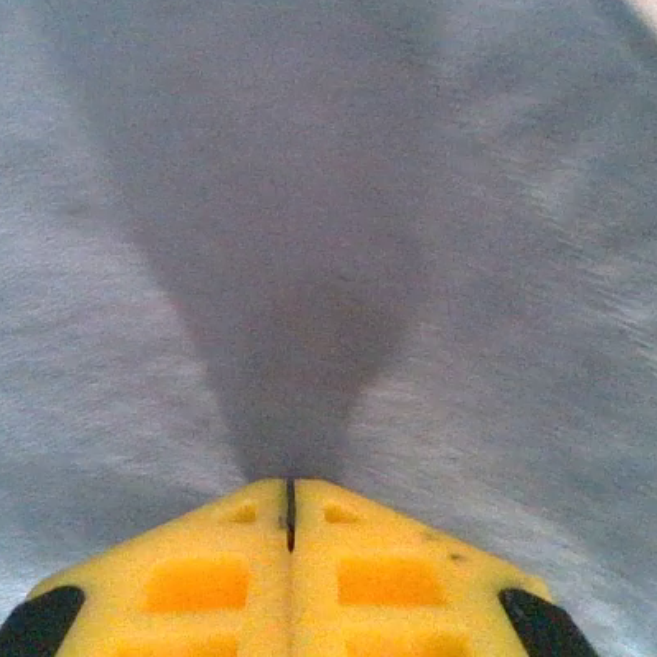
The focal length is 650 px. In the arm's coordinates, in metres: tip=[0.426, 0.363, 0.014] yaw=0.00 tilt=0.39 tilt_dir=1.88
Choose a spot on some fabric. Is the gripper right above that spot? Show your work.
Fabric: at (183, 183)
Spot straight below the gripper: (294, 505)
Error right in the picture ≈ -0.016 m
Error up in the picture ≈ 0.047 m
Picture right, in the arm's axes = (cos(yaw), sin(yaw)) = (cos(0.00), sin(0.00)) = (1.000, 0.000)
Picture up, in the arm's axes = (-sin(yaw), cos(yaw)) = (0.000, 1.000)
Move = error right × picture right + error up × picture up = -0.016 × (1.000, 0.000) + 0.047 × (0.000, 1.000) = (-0.016, 0.047) m
Goal = tip + move = (0.426, 0.363) + (-0.016, 0.047) = (0.410, 0.410) m
Distance to move = √((-0.016)² + 0.047²) = 0.050 m
Lined up (within 0.02 m)? 0.050 ≥ 0.02, so no
